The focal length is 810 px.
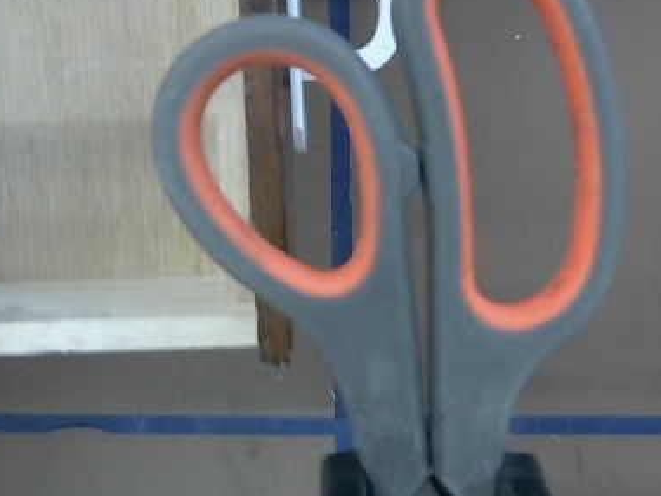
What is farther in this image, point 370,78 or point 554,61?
point 554,61

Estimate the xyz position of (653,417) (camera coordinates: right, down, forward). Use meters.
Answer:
(0.164, 0.086, 0.405)

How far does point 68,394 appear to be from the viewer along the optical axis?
0.423 m

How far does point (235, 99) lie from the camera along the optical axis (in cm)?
21.9

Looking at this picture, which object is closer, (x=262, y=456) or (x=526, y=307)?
(x=526, y=307)

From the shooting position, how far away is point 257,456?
423 mm

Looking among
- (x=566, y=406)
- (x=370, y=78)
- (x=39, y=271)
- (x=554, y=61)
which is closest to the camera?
(x=370, y=78)

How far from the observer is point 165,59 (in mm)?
265

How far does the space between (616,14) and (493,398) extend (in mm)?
284

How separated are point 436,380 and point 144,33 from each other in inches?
6.78

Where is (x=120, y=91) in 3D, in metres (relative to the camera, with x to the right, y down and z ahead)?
(-0.069, -0.052, 0.267)

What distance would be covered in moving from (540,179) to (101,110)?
21.3 centimetres

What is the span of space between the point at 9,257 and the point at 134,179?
5.0 centimetres

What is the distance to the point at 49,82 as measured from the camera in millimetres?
266

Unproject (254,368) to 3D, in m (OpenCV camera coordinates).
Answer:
(-0.038, 0.061, 0.414)

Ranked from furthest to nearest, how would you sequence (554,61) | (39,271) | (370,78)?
(554,61)
(39,271)
(370,78)

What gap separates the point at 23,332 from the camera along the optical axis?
231mm

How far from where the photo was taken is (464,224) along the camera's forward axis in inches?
5.44

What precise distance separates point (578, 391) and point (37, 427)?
0.912 ft

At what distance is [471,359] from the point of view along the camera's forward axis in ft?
0.463

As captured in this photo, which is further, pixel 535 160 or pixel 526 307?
pixel 535 160

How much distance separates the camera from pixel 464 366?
14.1cm

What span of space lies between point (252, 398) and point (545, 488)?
287 millimetres
